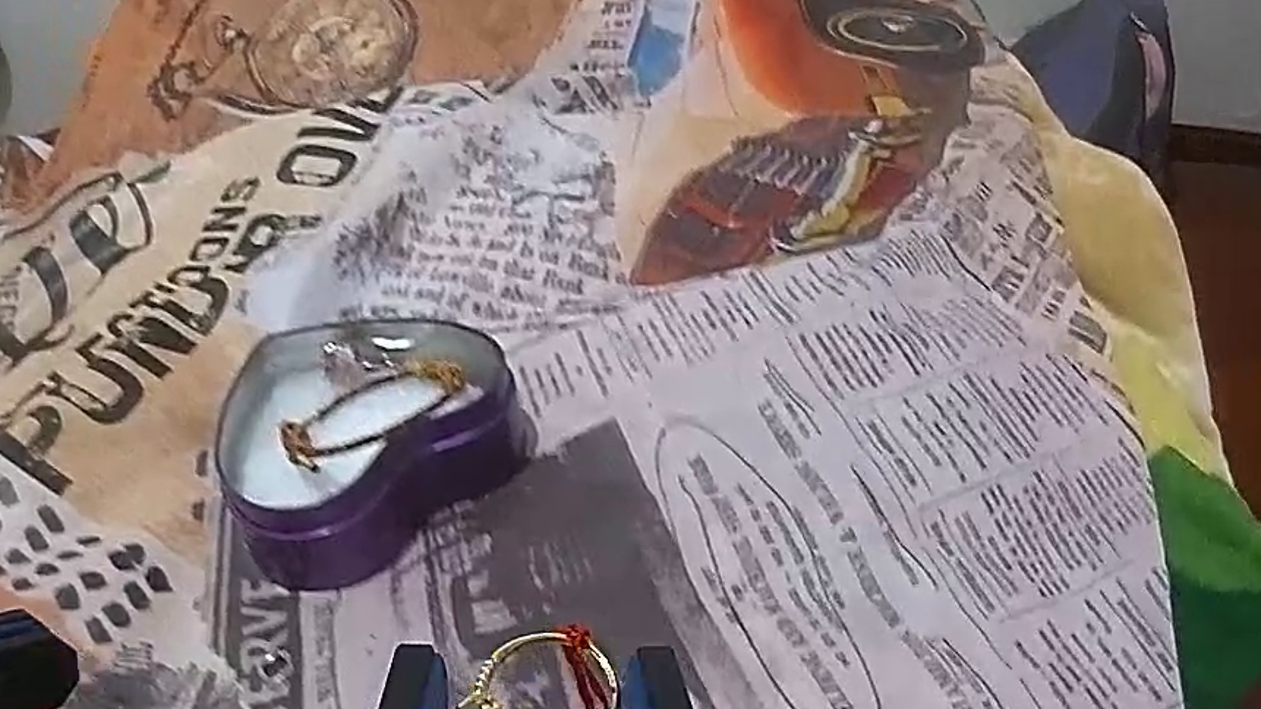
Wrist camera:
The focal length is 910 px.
Prompt: Is the purple heart-shaped tin near (325, 526) broader than 70mm?
Response: Yep

Prompt: answer left or right: which way must the purple heart-shaped tin near (325, 526) move to be horizontally centred in the image?
Response: Right

